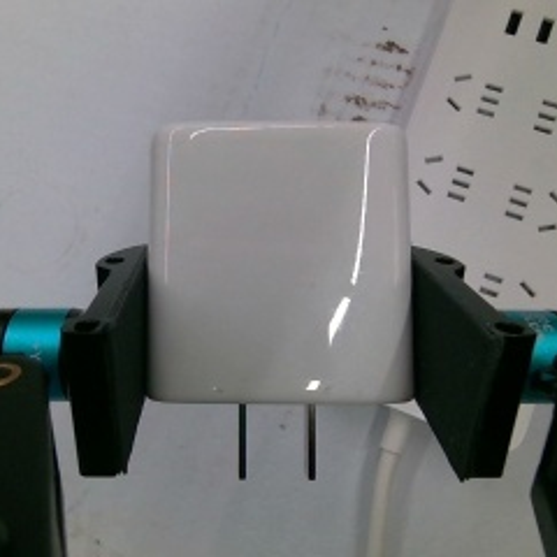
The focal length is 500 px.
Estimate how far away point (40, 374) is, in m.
0.073
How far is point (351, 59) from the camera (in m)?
0.271
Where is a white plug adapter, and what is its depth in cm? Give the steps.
Position in the image: (279, 249)
Opposite edges: (149, 263), (409, 263)
Span in pixels = 409 − 149 = 260 px
Physical span ≈ 4.9 cm
Depth = focal length × physical span ÷ span in pixels = 500 × 4.9 ÷ 260 = 9.4 cm
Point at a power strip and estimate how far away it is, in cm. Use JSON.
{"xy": [521, 105], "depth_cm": 22.4}
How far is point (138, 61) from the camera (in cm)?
28.7
